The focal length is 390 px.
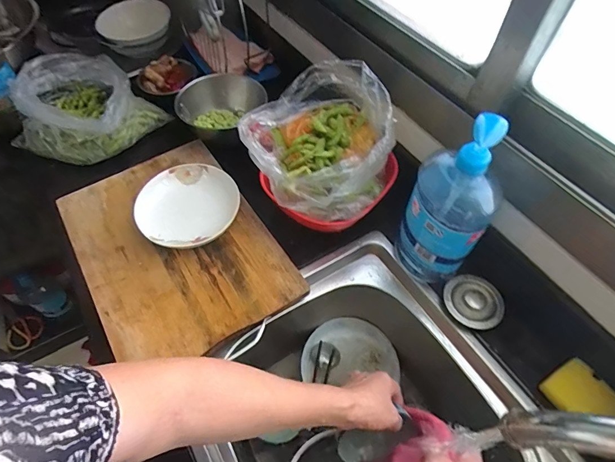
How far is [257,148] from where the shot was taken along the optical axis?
585 mm

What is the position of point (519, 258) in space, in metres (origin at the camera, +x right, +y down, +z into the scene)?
(0.307, 0.039, 0.581)

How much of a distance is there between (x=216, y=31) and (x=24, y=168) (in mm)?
492

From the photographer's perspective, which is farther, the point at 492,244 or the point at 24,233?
the point at 24,233

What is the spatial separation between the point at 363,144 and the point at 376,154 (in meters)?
0.073

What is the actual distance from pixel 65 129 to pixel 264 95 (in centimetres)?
37.6

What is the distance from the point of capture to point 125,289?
1.916ft

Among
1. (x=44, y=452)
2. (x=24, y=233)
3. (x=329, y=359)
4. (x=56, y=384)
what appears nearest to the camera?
(x=44, y=452)

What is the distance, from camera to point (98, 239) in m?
0.626

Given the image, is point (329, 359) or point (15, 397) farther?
point (329, 359)

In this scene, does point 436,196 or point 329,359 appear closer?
point 436,196

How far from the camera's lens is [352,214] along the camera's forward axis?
1.925 ft

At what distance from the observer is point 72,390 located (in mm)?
253

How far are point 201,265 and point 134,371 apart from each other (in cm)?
29.0

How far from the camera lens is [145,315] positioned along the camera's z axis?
557 mm

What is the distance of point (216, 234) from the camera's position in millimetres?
603

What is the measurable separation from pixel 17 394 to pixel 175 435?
16.4 cm

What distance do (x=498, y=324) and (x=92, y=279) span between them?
607mm

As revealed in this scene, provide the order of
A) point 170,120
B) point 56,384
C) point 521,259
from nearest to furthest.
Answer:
point 56,384, point 521,259, point 170,120

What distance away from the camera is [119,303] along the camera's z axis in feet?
1.852

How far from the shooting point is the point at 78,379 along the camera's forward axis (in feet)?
0.881

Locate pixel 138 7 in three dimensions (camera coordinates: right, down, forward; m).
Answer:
(-0.413, -0.542, 0.915)

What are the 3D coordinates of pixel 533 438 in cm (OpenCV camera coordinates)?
(14.4, 13.2, 25.6)
